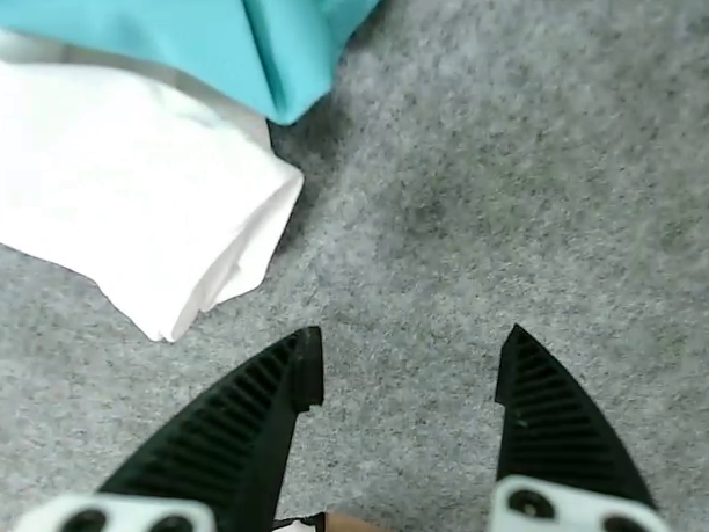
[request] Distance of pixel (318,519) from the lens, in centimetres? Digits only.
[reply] 22.5
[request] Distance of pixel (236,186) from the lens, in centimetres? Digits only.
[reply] 10.8
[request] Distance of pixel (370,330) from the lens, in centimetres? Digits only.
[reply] 17.2
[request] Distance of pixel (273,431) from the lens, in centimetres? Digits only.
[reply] 10.0
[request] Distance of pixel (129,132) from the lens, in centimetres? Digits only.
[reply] 10.8
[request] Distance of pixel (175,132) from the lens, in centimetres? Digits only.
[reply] 10.8
